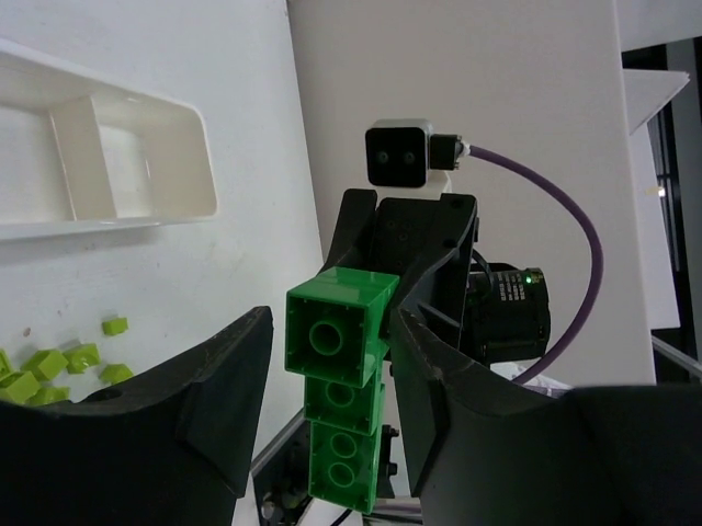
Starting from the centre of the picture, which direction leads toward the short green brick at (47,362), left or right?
Left.
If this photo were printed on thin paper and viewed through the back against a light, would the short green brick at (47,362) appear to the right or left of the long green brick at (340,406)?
Right.
